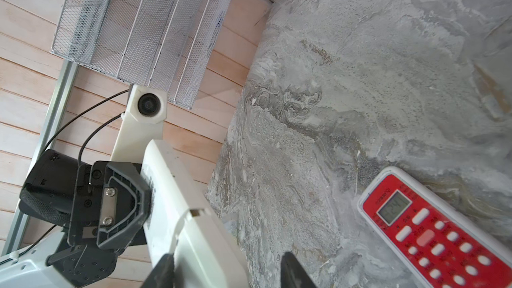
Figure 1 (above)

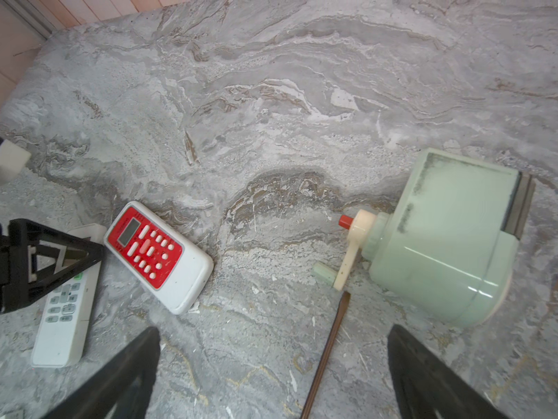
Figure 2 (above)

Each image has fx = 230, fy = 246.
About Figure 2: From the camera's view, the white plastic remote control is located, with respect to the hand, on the left.
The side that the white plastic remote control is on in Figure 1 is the right.
